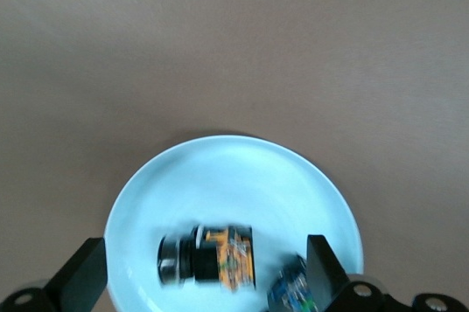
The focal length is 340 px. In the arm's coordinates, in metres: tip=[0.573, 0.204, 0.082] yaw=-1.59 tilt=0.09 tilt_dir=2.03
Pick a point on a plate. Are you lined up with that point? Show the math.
Plate: at (227, 181)
Going straight down, the gripper lands at: (225, 183)
Gap right in the image ≈ 0.002 m
Gap up in the image ≈ 0.001 m
Image right, in the arm's axes = (cos(yaw), sin(yaw)) = (cos(-1.59), sin(-1.59)) = (-0.019, -1.000)
Image up, in the arm's axes = (-sin(yaw), cos(yaw)) = (1.000, -0.019)
Move = gap right × image right + gap up × image up = 0.002 × (-0.019, -1.000) + 0.001 × (1.000, -0.019) = (0.001, -0.002) m
New position = tip + move = (0.573, 0.204) + (0.001, -0.002) = (0.574, 0.202) m
Distance to move = √(0.001² + (-0.002)²) = 0.002 m
Lined up (within 0.02 m)? 0.002 < 0.02, so yes
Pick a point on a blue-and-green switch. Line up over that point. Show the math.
Blue-and-green switch: at (290, 291)
Going straight down, the gripper lands at: (225, 183)
Gap right in the image ≈ 0.045 m
Gap up in the image ≈ -0.070 m
Image right, in the arm's axes = (cos(yaw), sin(yaw)) = (cos(-1.59), sin(-1.59)) = (-0.019, -1.000)
Image up, in the arm's axes = (-sin(yaw), cos(yaw)) = (1.000, -0.019)
Move = gap right × image right + gap up × image up = 0.045 × (-0.019, -1.000) + (-0.070) × (1.000, -0.019) = (-0.071, -0.044) m
New position = tip + move = (0.573, 0.204) + (-0.071, -0.044) = (0.502, 0.160) m
Distance to move = √((-0.071)² + (-0.044)²) = 0.084 m
Lined up before the move (within 0.02 m)? 0.084 ≥ 0.02, so no
